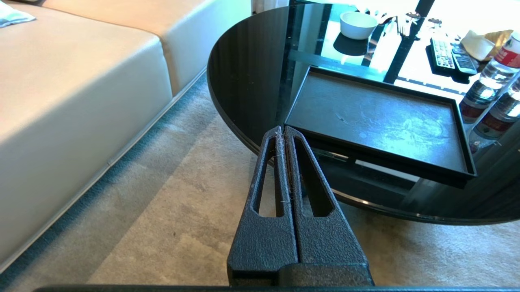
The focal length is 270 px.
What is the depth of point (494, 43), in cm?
78.0
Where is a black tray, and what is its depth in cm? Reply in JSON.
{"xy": [380, 123], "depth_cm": 56.3}
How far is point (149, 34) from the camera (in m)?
0.889
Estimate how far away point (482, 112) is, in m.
0.620
